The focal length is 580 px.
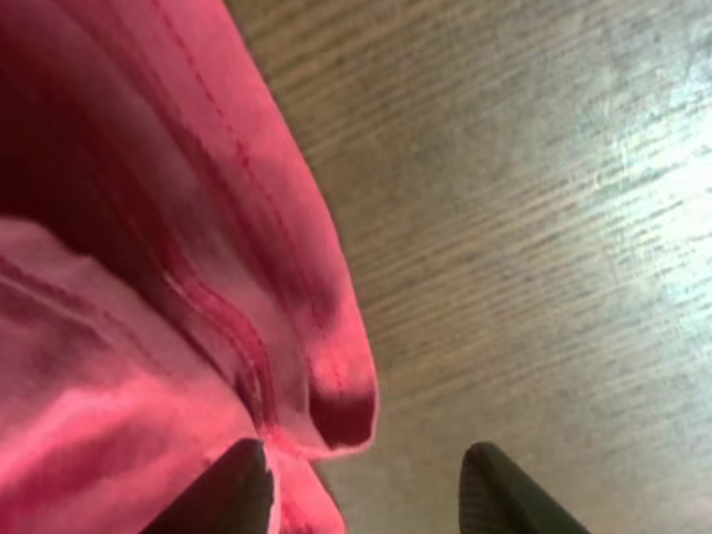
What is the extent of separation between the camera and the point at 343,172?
4.13 inches

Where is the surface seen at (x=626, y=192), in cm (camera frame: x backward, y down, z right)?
(-10.9, -1.4, 5.1)

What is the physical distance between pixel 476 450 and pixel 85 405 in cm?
7.7

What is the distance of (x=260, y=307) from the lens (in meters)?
0.111

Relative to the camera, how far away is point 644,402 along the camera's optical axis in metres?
0.139

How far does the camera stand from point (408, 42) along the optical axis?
9.3 cm

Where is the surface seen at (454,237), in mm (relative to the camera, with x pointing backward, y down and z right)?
(-113, -6, 19)

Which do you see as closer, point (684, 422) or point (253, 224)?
point (253, 224)

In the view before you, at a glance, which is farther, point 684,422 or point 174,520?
point 684,422

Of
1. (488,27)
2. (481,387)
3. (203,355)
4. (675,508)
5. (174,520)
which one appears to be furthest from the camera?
(675,508)

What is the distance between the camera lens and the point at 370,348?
0.127 m

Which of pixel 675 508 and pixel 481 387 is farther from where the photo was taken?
pixel 675 508

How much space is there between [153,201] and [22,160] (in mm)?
22

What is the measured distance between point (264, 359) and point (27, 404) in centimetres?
4.7

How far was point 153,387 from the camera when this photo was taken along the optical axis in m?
0.116

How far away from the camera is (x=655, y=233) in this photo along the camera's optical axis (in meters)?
0.114

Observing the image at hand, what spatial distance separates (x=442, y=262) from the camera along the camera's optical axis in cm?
11.6

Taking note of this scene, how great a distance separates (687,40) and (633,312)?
0.056 metres

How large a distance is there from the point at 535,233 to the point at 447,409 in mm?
49

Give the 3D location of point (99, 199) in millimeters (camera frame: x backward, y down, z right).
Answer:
(-99, -12, -44)

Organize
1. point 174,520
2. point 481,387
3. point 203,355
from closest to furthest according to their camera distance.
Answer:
1. point 174,520
2. point 203,355
3. point 481,387

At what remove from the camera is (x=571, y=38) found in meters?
0.094

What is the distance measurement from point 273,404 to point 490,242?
5.5 cm
